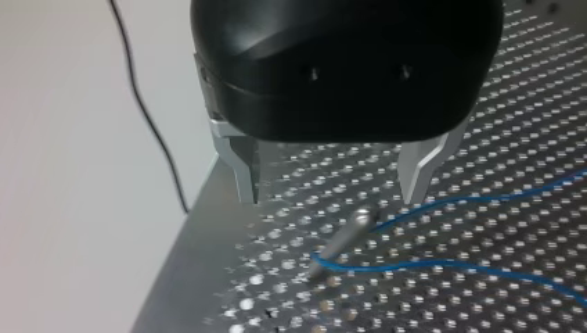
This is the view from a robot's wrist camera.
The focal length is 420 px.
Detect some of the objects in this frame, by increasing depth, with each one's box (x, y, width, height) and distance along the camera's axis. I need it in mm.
- silver metal rod: [307, 207, 72, 73]; 211 mm
- black cable: [109, 0, 81, 214]; 399 mm

